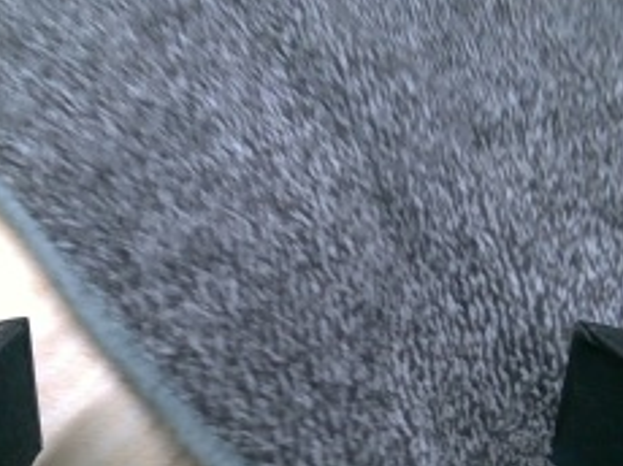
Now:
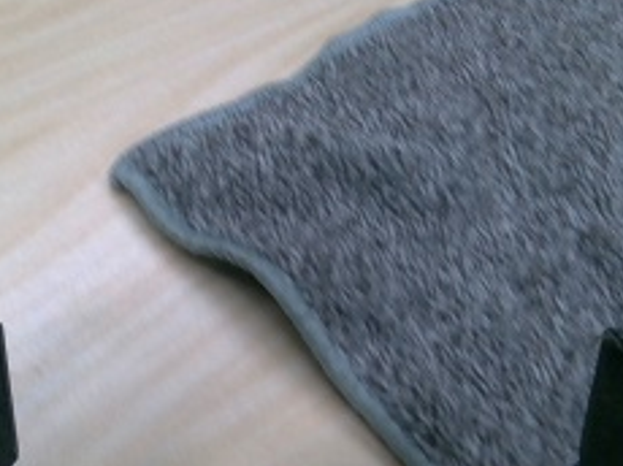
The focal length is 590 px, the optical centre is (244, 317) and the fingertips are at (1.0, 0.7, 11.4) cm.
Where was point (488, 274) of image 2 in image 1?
[108, 21]
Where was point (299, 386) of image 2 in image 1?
out of view
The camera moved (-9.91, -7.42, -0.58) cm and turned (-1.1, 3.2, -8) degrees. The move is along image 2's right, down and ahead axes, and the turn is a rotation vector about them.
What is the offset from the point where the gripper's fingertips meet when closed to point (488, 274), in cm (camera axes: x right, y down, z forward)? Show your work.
In image 1: (108, 21)
Lens distortion: small
Without the rotation = (108, 21) rotated by (1.1, -3.2, 8) degrees = (116, -16)
Shift in x = 116 - 488 = -372 px
Pixels from centre = 116 - 244 = -128 px
Depth = (focal length * move right - pixels from centre * move ahead) / shift = (590 * (-9.91) - (-128) * (-0.58)) / (-372) = (-5846.9 - 74.24) / (-372) = -5921.14 / (-372) = 15.9 cm
Right of the camera = (x - centre x) * depth / focal length = (488 - 244) * 15.9 / 590 = 6.6 cm
Down from the camera = (y - centre y) * depth / focal length = (274 - 317) * 15.9 / 590 = -1.2 cm
Offset = (right, down, depth) - fingertips = (6.6, -1.2, 15.9) - (1.0, 0.7, 11.4) = (5.6, -1.9, 4.5) cm
Would the fingertips close on that exact spot? no
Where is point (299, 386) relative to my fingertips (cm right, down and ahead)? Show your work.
In image 1: out of view, so can't triangulate
Depth ~ 14.0 cm
Right of the camera = (x - centre x) * depth / focal length = (299 - 244) * 14.0 / 590 = 1.3 cm
Down from the camera = (y - centre y) * depth / focal length = (386 - 317) * 14.0 / 590 = 1.6 cm
Offset = (right, down, depth) - fingertips = (1.3, 1.6, 14.0) - (1.0, 0.7, 11.4) = (0.3, 0.9, 2.6) cm
Would the fingertips close on that exact spot? no
